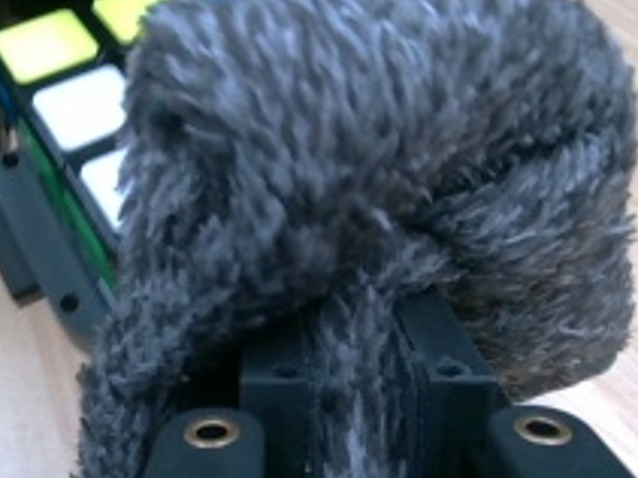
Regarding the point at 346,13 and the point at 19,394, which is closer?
the point at 346,13

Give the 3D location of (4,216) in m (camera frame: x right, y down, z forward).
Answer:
(-0.053, -0.004, 0.107)

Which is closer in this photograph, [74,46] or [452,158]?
[452,158]

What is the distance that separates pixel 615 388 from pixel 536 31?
188mm

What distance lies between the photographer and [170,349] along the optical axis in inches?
3.09

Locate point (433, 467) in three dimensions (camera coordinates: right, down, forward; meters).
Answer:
(0.013, 0.027, 0.076)

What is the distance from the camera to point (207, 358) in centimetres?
8.0

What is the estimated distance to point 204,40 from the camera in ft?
0.24

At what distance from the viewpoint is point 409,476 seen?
7.9cm

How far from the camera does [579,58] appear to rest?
0.294ft

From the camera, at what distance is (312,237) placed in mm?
77

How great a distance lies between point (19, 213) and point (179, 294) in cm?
4.3

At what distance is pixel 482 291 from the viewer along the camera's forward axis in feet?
0.32

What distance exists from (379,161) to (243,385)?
0.03 m

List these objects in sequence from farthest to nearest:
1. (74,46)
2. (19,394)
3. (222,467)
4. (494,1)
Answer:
(19,394), (74,46), (494,1), (222,467)

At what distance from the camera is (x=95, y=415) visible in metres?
0.08

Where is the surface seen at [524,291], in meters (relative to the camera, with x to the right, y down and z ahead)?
(0.030, 0.008, 0.099)

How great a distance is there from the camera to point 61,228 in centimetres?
10.6

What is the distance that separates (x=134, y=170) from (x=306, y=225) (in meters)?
0.02

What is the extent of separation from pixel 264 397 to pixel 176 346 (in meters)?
0.01

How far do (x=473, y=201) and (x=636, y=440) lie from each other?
0.17m

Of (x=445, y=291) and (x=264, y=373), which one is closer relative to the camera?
(x=264, y=373)

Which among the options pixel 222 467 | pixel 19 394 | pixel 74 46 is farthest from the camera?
pixel 19 394
